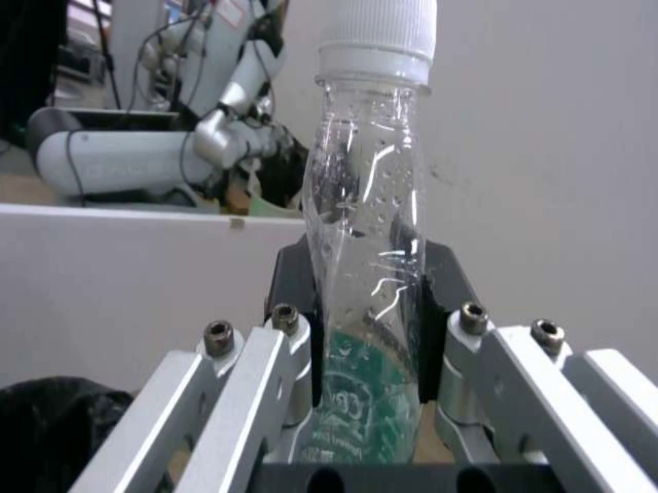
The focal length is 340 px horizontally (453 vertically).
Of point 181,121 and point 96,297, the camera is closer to point 96,297.
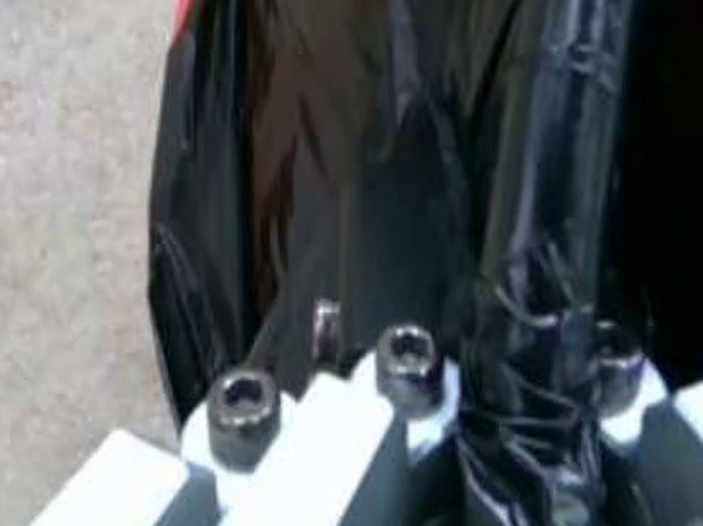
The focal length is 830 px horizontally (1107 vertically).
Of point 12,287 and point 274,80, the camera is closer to point 274,80.
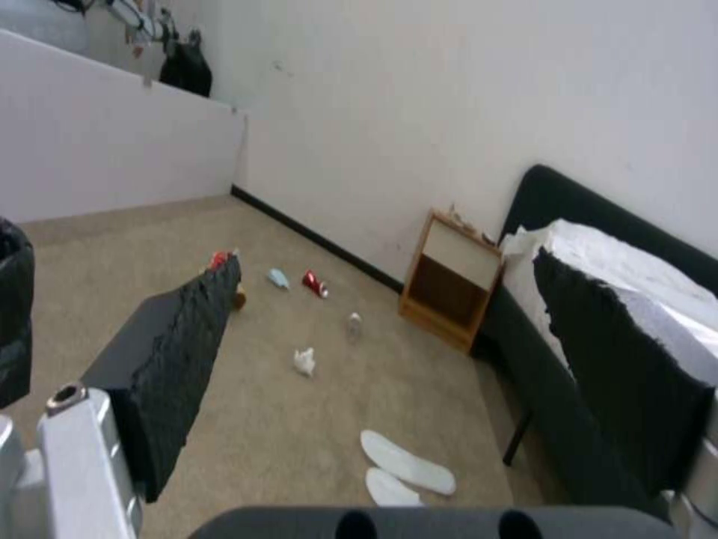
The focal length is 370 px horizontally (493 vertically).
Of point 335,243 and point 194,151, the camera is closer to point 194,151.
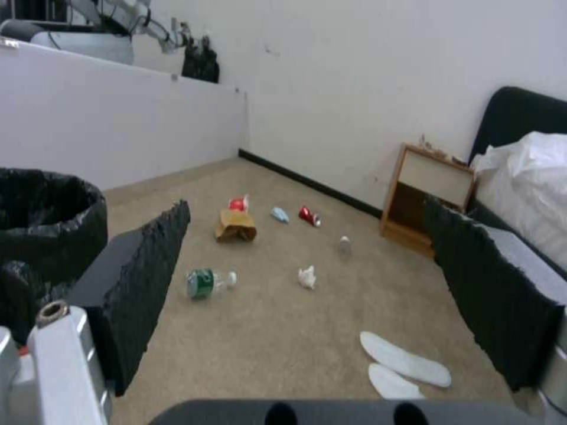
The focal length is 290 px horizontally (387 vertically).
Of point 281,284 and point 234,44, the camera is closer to point 281,284.
